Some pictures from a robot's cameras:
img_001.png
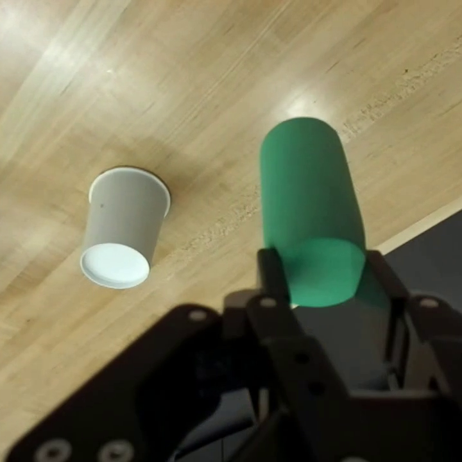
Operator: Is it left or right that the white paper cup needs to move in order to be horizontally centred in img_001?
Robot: right
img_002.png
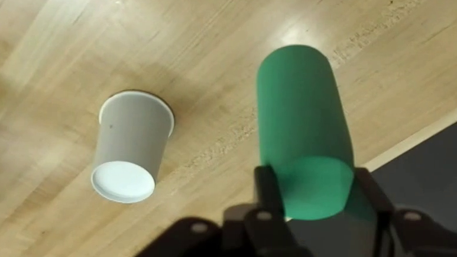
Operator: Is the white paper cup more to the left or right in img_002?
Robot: left
